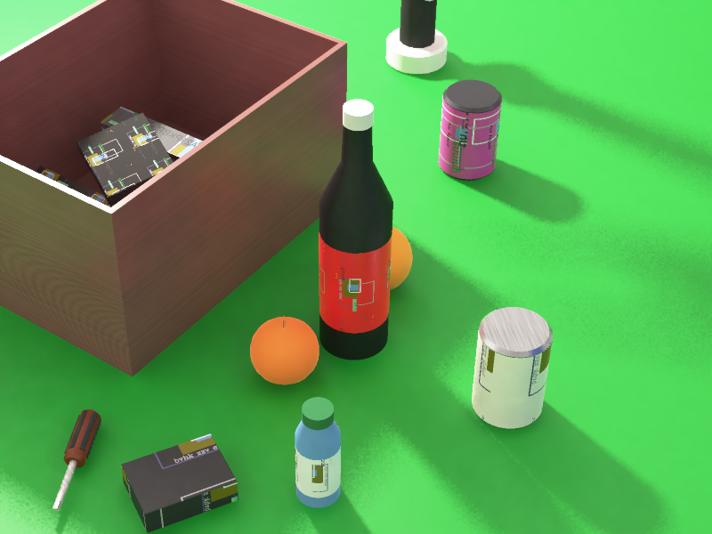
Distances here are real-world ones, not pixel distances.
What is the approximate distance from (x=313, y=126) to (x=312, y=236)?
143 millimetres

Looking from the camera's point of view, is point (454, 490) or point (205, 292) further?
point (205, 292)

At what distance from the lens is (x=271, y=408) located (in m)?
1.39

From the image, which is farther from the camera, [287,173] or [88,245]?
[287,173]

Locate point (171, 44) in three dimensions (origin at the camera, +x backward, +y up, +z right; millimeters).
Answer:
(-1703, 285, -237)

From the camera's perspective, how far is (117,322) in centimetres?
137.7

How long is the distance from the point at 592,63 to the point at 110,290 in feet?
2.91

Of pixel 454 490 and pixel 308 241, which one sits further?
pixel 308 241

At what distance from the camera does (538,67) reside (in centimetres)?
191.9

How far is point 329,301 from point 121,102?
47.3cm

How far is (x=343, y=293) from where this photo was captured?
138.5 cm

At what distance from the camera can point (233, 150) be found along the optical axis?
4.651ft

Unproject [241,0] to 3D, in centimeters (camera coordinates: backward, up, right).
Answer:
(-205.7, 41.4, -17.8)

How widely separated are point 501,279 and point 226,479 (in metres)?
0.45

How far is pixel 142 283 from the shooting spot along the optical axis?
1.37 m

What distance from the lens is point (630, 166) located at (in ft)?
5.68

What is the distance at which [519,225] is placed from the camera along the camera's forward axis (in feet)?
5.35
